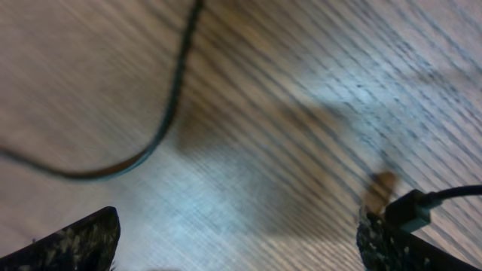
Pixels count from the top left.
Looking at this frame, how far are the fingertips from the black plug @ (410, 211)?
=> 7.2 centimetres
